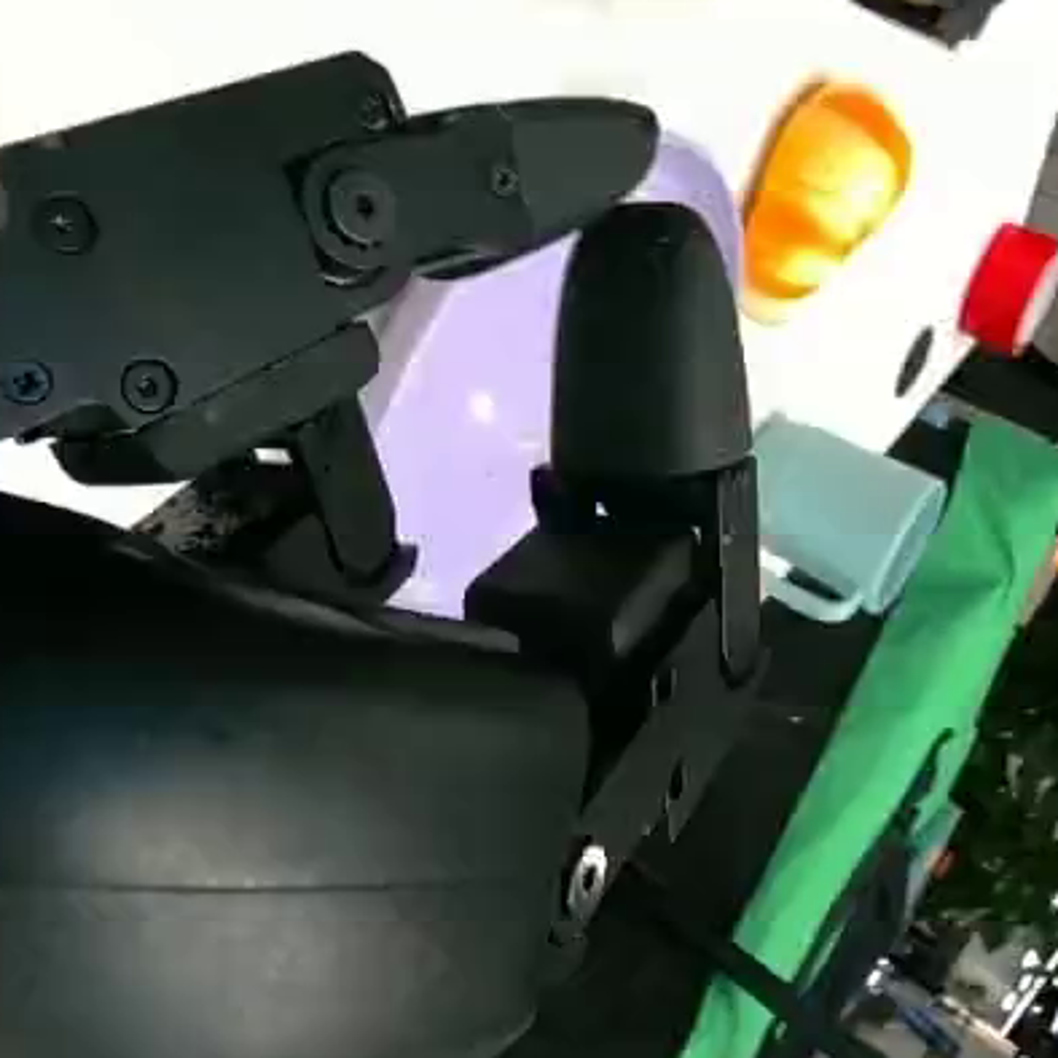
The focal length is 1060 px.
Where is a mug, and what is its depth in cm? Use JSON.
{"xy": [847, 516], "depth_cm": 52.9}
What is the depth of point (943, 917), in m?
4.295
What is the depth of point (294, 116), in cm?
8.0
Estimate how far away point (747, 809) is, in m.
0.903
